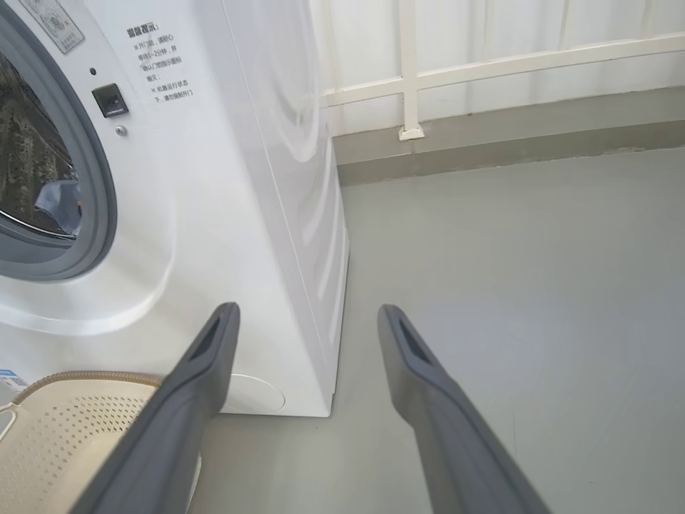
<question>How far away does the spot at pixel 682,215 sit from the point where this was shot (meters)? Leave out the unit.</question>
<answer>0.726</answer>
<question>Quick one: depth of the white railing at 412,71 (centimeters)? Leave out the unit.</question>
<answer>93.1</answer>
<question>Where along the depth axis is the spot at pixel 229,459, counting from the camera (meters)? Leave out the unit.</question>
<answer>0.480</answer>
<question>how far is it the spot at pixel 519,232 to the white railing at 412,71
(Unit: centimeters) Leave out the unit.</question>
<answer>49.6</answer>
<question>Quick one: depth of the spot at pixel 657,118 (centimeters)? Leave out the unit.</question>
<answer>91.9</answer>
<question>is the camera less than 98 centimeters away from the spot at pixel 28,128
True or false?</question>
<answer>true</answer>
